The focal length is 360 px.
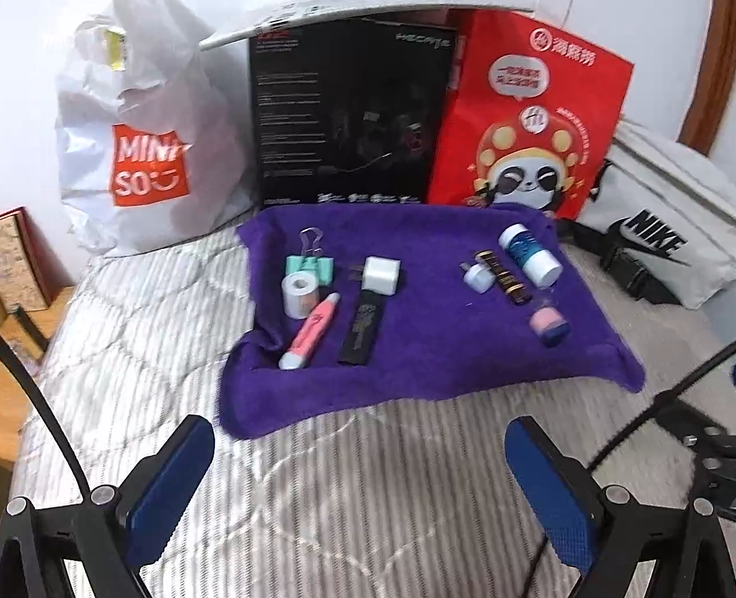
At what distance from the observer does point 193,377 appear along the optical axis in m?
0.27

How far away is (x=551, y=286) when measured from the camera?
0.37m

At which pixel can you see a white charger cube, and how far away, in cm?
(383, 274), 32.2 cm

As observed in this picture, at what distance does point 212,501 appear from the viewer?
0.662 ft

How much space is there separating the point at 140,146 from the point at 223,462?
11.20 inches

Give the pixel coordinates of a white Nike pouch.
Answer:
[667, 234]

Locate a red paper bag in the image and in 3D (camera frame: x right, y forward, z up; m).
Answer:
(528,117), at (0.183, 0.342, 0.209)

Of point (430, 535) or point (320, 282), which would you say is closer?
point (430, 535)

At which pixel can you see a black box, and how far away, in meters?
[348,117], 0.347 meters

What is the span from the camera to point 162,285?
332mm

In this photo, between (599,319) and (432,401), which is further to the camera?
(599,319)

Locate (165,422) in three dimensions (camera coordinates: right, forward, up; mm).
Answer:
(-160, 237, -96)

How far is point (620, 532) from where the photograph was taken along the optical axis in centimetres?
5.1

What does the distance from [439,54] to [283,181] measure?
8.96 inches

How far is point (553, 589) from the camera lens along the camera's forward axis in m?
0.17

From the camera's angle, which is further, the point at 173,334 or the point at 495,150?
the point at 495,150

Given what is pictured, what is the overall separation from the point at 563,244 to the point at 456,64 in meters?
0.28

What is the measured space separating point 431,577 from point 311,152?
1.346ft

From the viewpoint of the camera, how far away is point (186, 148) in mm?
268

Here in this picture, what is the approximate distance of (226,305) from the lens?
1.057 feet

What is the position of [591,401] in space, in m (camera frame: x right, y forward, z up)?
(0.210, 0.277, -0.093)

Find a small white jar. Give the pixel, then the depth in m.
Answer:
(477, 276), 0.341 m

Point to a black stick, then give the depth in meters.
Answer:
[364, 332], 0.295 meters
